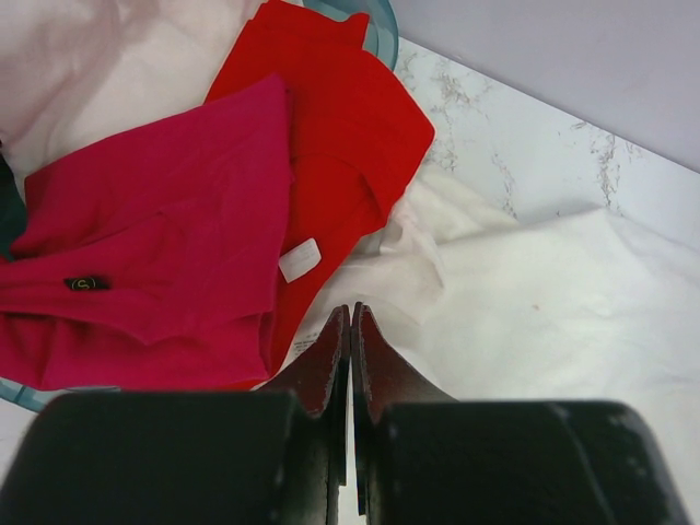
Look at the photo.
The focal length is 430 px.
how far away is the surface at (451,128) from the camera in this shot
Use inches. The camera is separated from the surface at (451,128) by 15.3 inches.
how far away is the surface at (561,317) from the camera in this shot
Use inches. The camera is separated from the surface at (561,317) by 14.4 inches.
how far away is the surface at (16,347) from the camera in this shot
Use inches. The camera is separated from the surface at (16,347) by 9.4 inches.
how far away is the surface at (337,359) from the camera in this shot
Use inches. The camera is separated from the surface at (337,359) by 3.8 inches.
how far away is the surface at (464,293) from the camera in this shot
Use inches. The camera is separated from the surface at (464,293) by 14.1 inches.
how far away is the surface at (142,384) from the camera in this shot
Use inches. The camera is separated from the surface at (142,384) by 8.8 inches.
